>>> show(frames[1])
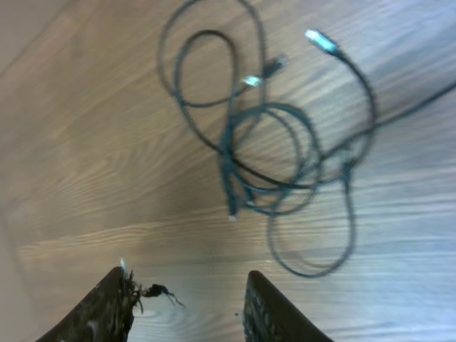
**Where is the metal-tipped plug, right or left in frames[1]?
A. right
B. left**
A

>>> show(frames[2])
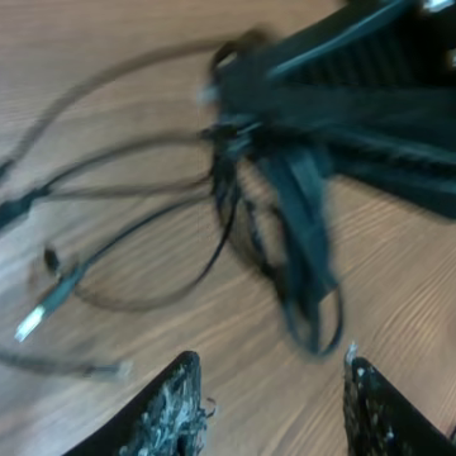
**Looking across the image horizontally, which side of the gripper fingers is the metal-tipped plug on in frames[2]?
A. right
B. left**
B

